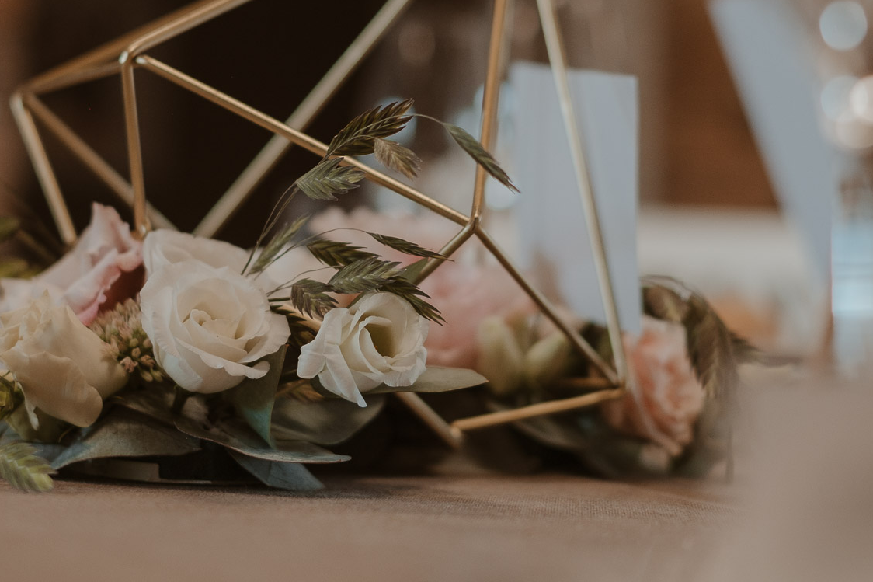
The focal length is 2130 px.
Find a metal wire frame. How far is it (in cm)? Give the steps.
Location: (330, 82)
Edge pixels: (20, 88), (583, 149)
Span in pixels = sqrt((583 - 20)^2 + (149 - 88)^2) = 566 px
Actual span: about 18.4 cm
Depth = focal length * actual span / span in pixels = 2130 * 18.4 / 566 = 69.2 cm
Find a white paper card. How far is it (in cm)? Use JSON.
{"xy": [817, 173], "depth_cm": 83.4}
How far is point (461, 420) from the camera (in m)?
0.672
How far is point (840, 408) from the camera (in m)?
0.439
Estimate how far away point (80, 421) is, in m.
0.613
